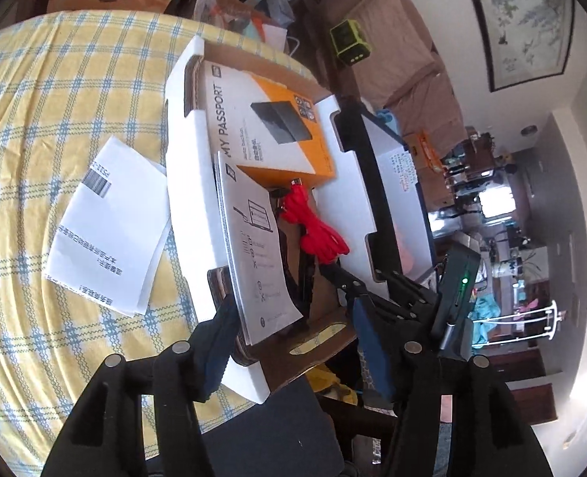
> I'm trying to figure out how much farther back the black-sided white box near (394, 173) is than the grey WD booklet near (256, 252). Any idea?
45.4cm.
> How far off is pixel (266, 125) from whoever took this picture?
18.3cm.
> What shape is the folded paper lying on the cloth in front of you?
Rectangular
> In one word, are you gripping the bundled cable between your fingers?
No
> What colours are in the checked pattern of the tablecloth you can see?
Yellow, blue and white
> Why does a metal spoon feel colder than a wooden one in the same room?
Metal conducts heat away from your hand faster than wood does.
